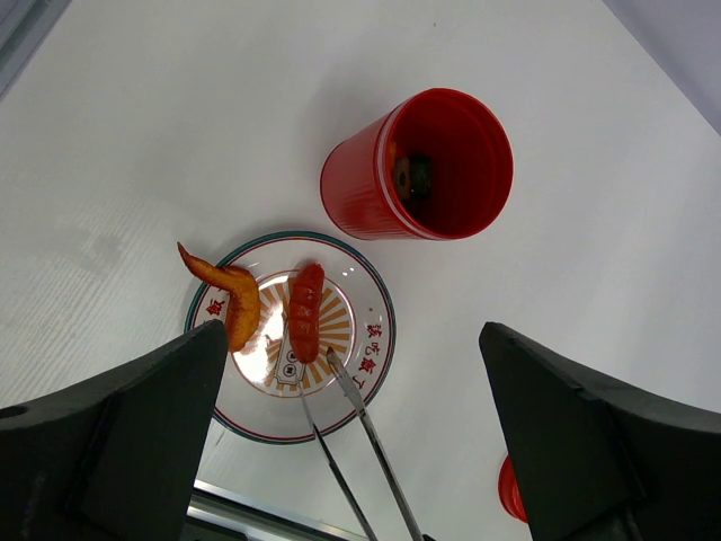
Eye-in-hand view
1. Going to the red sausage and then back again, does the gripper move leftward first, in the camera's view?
yes
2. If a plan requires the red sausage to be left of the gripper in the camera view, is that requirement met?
yes
